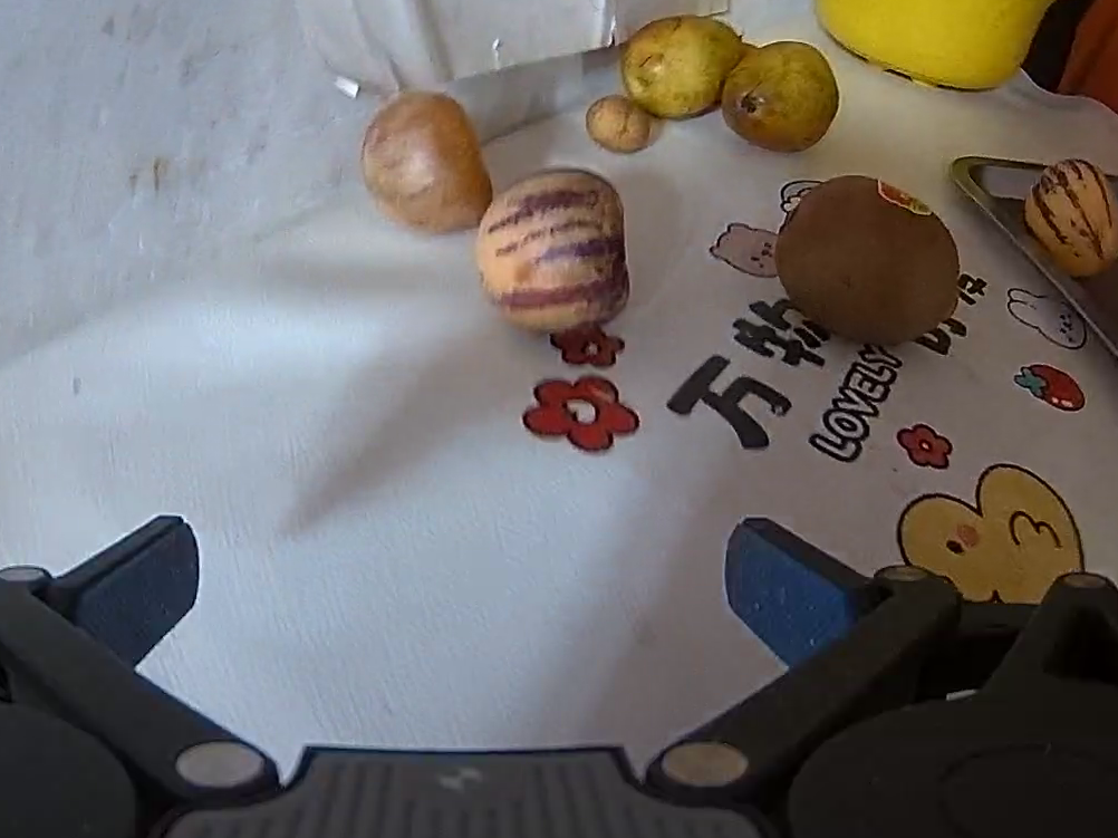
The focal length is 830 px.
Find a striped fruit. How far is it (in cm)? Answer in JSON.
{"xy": [550, 252], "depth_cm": 22.4}
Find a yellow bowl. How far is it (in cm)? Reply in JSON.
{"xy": [946, 26], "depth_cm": 45.1}
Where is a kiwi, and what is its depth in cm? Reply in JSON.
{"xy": [866, 262], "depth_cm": 23.3}
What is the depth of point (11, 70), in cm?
19.7
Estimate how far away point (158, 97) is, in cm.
23.9
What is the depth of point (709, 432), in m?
0.22
